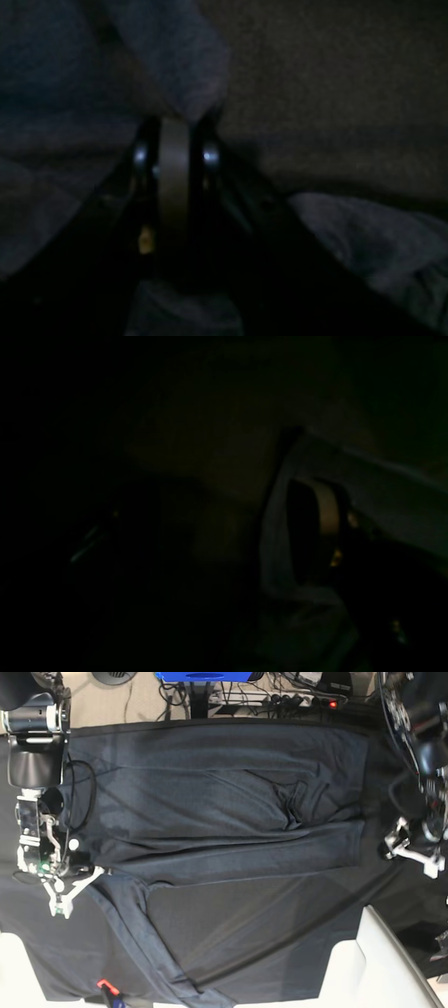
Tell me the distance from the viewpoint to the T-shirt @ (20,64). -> Roughly 12.6 centimeters.
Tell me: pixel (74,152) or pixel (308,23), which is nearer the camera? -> Going with pixel (74,152).
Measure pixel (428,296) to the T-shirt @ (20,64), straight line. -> About 17.8 centimeters, straight-line.
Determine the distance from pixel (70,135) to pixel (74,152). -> Around 0.6 centimeters.
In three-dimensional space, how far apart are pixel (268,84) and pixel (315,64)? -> It's about 2.2 centimeters.
